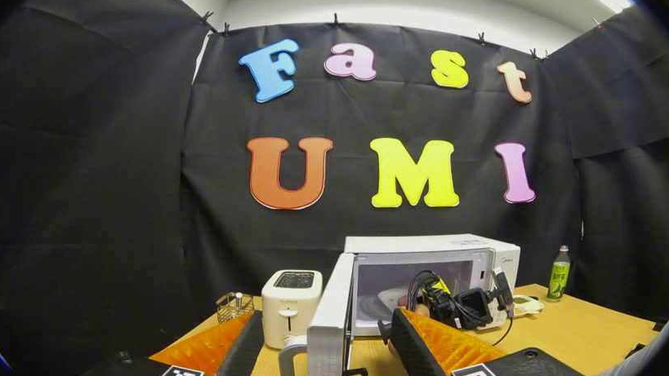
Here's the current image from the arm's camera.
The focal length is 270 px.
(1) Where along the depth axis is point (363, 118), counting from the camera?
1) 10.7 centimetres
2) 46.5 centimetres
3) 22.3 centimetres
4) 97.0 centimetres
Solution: 4)
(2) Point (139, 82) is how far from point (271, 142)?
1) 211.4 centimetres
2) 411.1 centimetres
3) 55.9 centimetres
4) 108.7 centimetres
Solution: 3)
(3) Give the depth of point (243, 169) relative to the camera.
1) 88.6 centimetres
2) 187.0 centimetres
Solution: 1)
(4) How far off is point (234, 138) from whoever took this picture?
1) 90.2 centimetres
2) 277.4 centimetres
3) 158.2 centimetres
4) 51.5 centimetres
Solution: 1)
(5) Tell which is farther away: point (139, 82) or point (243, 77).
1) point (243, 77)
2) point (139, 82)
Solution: 1)
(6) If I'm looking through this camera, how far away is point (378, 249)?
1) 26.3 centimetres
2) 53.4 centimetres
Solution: 2)
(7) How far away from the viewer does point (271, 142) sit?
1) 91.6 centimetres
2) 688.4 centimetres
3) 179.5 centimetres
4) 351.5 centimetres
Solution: 1)
